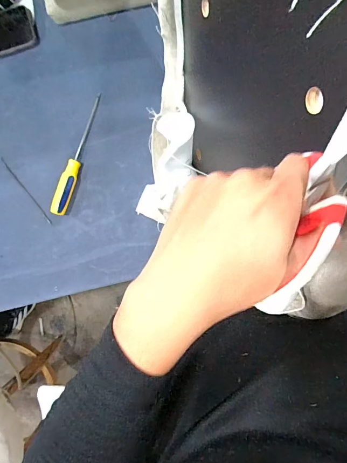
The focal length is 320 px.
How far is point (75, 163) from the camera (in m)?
0.615
